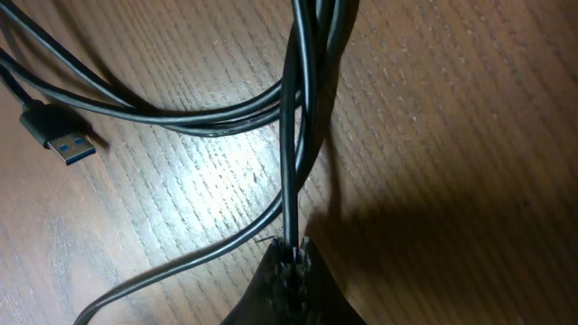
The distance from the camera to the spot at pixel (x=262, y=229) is 10.9cm.
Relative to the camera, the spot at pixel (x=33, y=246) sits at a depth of 15.1cm.
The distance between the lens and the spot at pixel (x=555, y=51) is 7.5cm.
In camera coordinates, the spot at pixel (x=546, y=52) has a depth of 7.5cm.
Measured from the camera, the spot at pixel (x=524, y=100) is 7.9cm away.
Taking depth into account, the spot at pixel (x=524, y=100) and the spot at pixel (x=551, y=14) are 2.1cm apart.
